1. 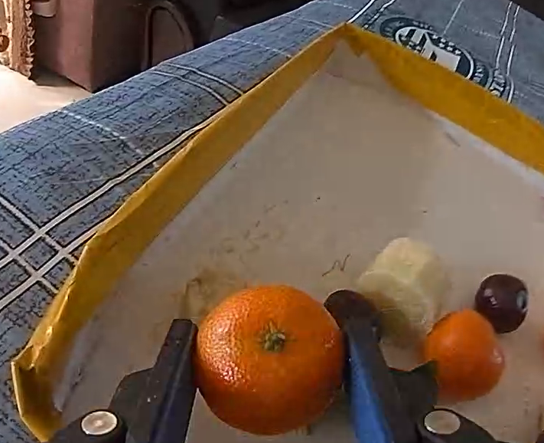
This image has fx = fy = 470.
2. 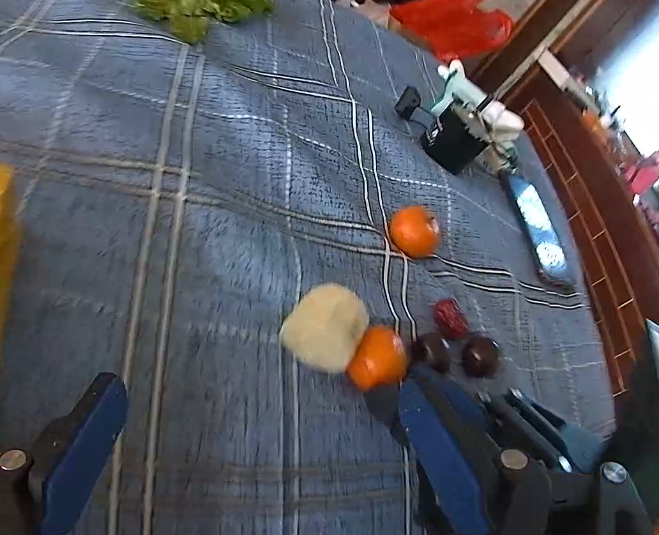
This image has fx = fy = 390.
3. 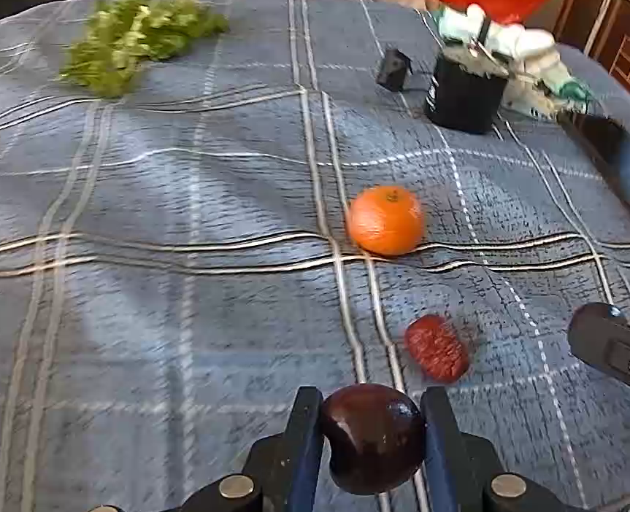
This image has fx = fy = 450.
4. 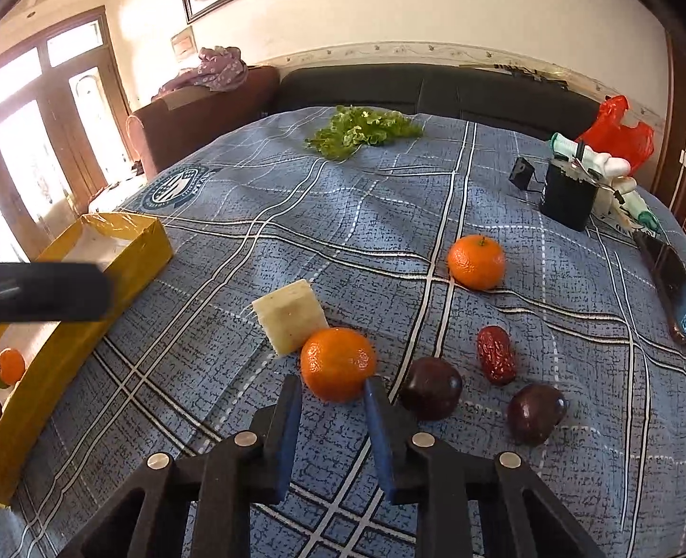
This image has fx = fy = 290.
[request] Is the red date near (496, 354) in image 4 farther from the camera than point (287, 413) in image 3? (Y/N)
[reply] N
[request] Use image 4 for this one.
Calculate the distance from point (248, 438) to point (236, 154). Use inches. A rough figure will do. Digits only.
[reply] 18
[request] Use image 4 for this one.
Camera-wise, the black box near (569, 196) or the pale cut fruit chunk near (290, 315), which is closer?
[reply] pale cut fruit chunk
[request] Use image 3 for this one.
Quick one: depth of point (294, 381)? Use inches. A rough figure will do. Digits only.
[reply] 7
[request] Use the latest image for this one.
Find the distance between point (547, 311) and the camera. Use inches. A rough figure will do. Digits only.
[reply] 6
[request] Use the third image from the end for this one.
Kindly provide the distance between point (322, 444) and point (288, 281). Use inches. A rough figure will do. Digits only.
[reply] 3
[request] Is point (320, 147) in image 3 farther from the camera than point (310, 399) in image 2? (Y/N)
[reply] Y
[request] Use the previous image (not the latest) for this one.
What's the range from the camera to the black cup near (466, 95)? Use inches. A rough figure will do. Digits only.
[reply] 12
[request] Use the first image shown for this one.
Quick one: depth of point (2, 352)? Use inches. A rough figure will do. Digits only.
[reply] 6
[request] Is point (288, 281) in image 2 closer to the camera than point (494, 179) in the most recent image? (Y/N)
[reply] Y
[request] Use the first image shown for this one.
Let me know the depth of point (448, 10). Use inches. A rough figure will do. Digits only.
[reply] 21
